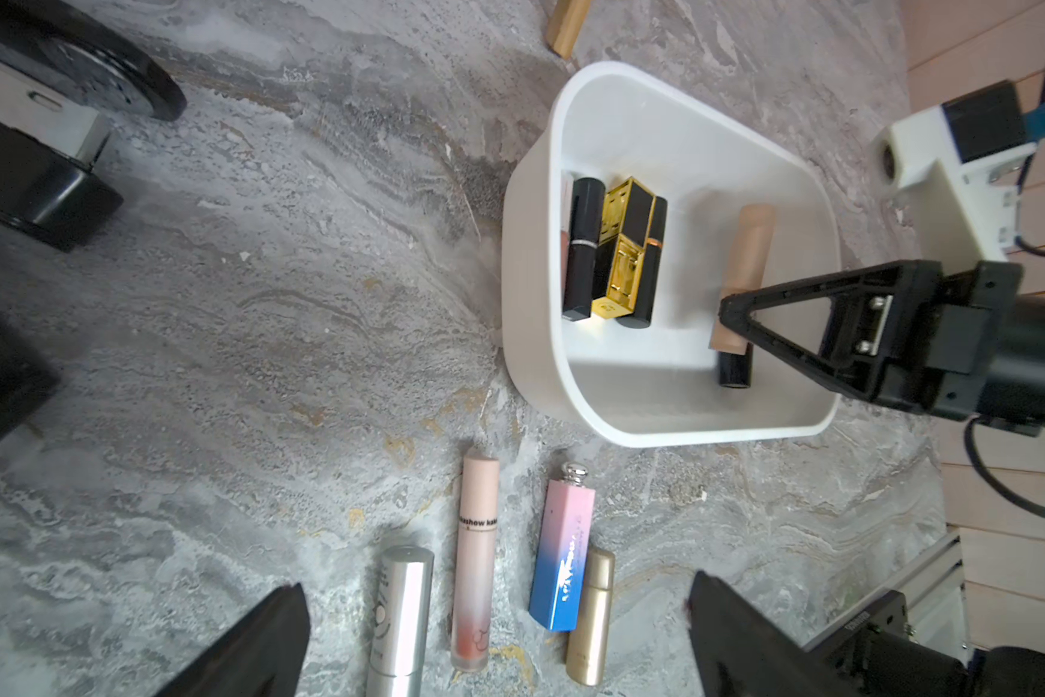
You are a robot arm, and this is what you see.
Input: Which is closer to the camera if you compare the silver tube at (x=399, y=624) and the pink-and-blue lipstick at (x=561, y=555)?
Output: The silver tube
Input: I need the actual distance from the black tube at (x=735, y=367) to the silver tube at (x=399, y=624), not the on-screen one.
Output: 264mm
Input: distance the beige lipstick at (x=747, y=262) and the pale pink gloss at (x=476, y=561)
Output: 230mm
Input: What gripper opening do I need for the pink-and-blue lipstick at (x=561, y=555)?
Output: 26mm
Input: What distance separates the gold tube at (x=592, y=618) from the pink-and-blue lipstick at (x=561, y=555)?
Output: 42mm
